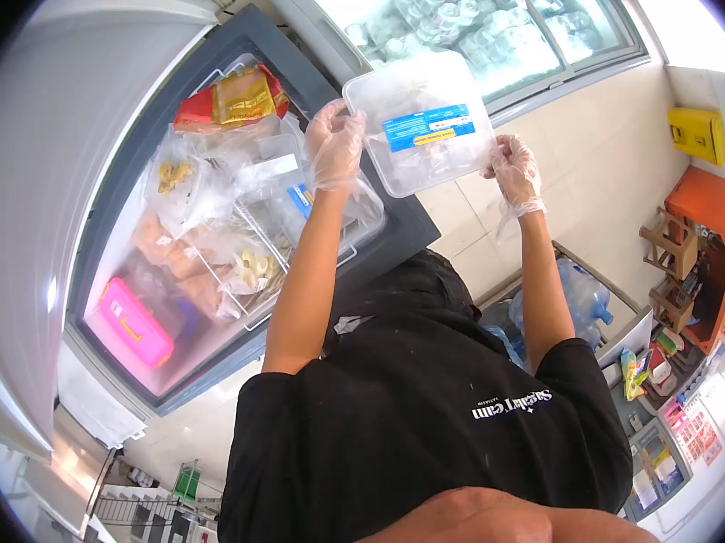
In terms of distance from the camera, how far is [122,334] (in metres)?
0.901

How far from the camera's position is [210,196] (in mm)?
545

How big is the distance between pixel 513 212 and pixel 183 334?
1399 millimetres

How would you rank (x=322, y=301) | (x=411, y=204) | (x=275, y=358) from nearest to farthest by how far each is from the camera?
1. (x=275, y=358)
2. (x=322, y=301)
3. (x=411, y=204)

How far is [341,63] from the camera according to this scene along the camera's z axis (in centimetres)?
38.7

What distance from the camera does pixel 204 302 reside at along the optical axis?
2.949 ft

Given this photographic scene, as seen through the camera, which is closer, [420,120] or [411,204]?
[420,120]

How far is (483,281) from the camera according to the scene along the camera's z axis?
1584 millimetres

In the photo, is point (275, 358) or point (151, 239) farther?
point (151, 239)

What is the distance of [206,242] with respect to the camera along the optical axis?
65.8cm

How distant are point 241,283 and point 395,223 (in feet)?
1.473

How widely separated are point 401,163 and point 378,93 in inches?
4.48

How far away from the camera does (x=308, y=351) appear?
1.161 ft

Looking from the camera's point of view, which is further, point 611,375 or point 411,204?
point 611,375

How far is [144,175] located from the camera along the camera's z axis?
0.537 metres

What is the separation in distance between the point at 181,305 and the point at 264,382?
3.436 ft

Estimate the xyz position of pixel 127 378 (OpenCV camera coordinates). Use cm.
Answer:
(-112.1, 49.8, 88.8)

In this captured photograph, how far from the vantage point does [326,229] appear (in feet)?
1.090

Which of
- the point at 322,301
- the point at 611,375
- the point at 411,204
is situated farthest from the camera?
the point at 611,375

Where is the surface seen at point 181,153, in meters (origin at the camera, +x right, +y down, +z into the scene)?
(-0.392, -0.257, 0.470)

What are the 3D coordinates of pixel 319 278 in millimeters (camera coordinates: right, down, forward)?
(-55, 9, 348)

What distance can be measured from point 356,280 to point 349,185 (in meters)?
0.283

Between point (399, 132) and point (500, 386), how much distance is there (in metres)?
0.349
